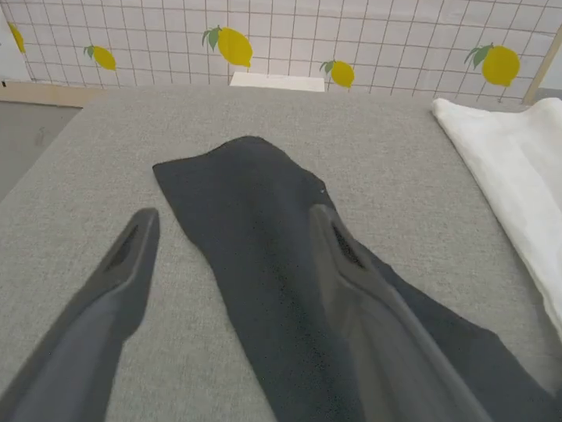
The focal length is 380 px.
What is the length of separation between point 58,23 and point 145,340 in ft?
3.114

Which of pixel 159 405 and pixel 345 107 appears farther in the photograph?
pixel 345 107

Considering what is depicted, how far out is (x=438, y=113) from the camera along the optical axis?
1.300 feet

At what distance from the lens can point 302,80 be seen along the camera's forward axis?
910mm

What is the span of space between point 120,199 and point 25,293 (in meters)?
0.099

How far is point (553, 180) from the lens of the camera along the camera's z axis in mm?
330

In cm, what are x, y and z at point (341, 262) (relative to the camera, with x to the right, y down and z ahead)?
(1.5, 1.3, 10.1)

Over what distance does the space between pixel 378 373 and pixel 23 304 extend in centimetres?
23.8

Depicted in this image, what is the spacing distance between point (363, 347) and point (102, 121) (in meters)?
0.384

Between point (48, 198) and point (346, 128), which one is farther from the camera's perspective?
point (346, 128)

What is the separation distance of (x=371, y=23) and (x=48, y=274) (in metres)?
0.824

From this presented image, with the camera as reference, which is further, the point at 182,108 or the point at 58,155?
the point at 182,108

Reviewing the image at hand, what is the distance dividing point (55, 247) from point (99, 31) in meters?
0.808

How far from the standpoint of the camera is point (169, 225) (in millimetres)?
278

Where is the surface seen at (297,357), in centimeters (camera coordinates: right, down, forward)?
(0.8, 7.9, 21.5)

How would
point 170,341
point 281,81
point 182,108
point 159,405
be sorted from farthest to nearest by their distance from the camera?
point 281,81, point 182,108, point 170,341, point 159,405

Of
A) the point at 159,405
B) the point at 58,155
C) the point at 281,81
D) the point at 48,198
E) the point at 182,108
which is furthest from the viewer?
the point at 281,81

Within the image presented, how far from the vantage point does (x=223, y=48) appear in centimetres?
88.6

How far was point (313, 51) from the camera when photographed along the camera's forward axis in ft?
2.904

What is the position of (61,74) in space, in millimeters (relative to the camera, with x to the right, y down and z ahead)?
(-591, -370, 945)

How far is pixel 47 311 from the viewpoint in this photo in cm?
22.4

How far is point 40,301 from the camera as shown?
22.8 cm

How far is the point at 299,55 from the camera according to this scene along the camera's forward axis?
0.893m
